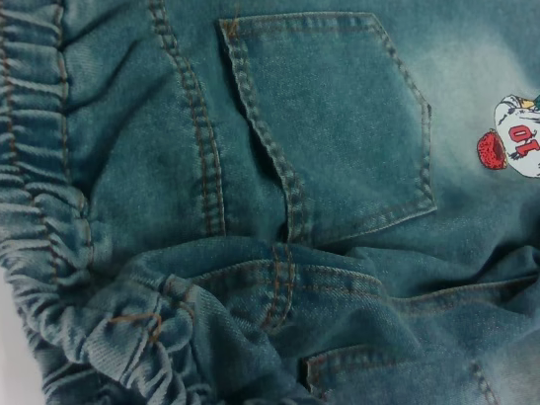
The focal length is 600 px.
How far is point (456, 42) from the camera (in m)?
0.38
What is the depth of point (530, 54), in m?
0.43
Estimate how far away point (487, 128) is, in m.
0.38
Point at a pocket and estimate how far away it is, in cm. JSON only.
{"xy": [337, 109], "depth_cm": 30.7}
